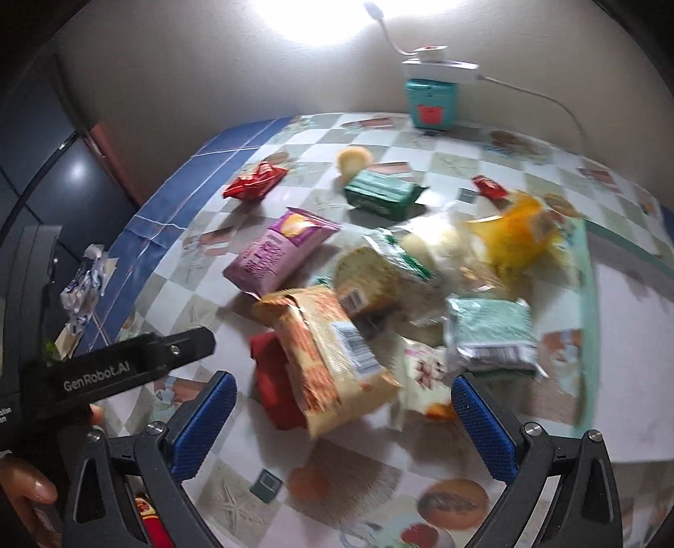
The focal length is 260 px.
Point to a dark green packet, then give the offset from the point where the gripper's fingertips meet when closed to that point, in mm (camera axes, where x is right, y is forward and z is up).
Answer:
[381, 193], offset (40, 116, 141)

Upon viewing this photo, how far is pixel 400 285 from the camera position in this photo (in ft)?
0.60

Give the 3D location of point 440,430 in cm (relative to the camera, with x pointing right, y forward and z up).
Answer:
(6.8, 15.2, -9.1)

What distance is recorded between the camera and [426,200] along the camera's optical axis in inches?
10.30

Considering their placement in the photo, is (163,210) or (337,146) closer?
(337,146)

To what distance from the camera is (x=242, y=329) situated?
0.23 m

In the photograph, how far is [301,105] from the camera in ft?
1.50

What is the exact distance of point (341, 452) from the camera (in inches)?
6.20

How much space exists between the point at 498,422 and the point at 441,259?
13.0 centimetres

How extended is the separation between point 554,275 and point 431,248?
5.40 inches

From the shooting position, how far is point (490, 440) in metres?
0.07

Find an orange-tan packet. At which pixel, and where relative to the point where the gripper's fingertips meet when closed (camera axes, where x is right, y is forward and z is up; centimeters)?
(327, 358), offset (-0.9, 1.0, 0.3)

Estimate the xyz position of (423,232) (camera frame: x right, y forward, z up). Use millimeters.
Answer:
(65, 191, 51)

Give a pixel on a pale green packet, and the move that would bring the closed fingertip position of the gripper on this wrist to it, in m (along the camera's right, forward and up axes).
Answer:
(491, 335), offset (0.090, 0.008, 0.013)

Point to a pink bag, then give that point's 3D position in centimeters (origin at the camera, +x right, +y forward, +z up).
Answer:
(280, 252), at (-5.2, 21.8, 3.8)

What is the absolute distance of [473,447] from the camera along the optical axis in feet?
0.46

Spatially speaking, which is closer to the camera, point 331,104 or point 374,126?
point 374,126

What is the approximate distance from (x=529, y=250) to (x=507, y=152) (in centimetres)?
23.3

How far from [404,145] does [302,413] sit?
14.51 inches

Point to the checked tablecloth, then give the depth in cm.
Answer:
(358, 476), 14.6 cm

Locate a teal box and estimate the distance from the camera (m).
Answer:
[430,103], 0.301 m

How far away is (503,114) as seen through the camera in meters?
0.30

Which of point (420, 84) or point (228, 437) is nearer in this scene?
point (228, 437)
